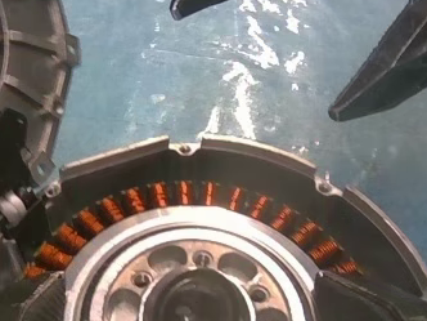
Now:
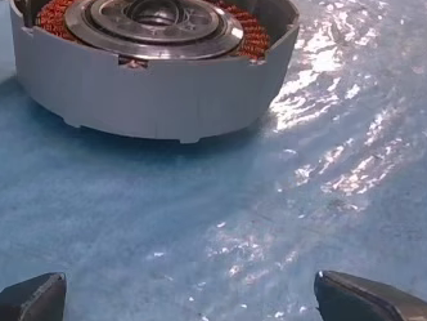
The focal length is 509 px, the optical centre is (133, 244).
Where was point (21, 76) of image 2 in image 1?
out of view
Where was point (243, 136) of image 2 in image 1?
out of view
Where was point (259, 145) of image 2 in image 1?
out of view
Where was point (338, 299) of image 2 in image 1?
on the gripper
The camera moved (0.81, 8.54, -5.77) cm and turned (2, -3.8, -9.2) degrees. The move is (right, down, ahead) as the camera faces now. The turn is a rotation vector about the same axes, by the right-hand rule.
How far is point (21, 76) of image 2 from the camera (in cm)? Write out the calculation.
Same point in image 1: out of view, so can't triangulate
Estimated depth ~ 16.1 cm
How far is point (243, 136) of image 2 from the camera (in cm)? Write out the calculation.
Same point in image 1: out of view, so can't triangulate
Estimated depth ~ 16.8 cm
